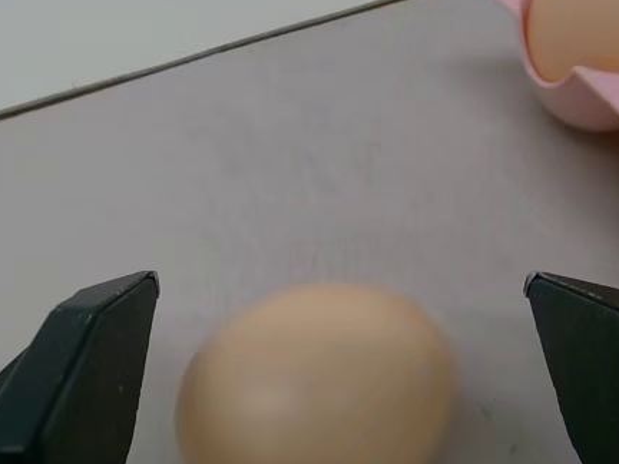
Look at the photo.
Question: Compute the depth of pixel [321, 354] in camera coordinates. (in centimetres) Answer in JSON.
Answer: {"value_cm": 8.3}

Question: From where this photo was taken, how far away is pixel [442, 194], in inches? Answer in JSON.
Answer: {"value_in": 5.6}

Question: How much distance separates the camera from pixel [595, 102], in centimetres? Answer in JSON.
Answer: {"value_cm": 13.3}

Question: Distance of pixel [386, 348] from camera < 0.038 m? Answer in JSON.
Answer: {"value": false}

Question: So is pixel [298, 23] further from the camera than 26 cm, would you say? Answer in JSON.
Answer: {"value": false}

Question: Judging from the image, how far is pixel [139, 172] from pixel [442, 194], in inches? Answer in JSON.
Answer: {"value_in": 3.1}

